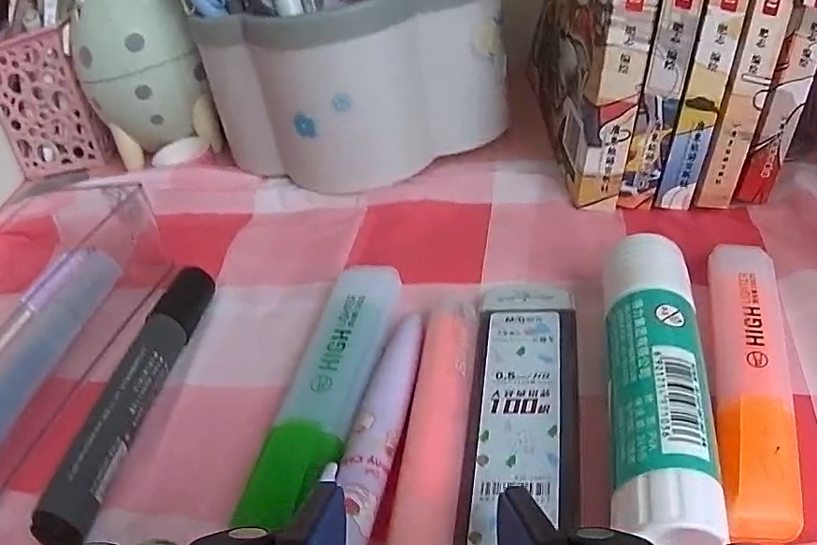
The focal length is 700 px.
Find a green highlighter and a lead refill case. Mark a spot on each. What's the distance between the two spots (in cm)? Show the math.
Green highlighter: pixel (325, 394), depth ≈ 21.0 cm
Lead refill case: pixel (522, 403), depth ≈ 20.6 cm
Gap in the image plane ≈ 5.9 cm
Depth gap = 21.0 - 20.6 = 0.4 cm
Distance = √(gap in the image plane² + depth gap²) = √(5.9² + 0.4²) = 5.9 cm
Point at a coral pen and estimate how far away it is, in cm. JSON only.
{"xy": [442, 403], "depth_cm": 20.3}
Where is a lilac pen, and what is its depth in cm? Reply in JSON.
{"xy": [377, 422], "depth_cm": 19.9}
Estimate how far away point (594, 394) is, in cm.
20.8
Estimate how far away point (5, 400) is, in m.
0.230
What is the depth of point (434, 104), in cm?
30.1
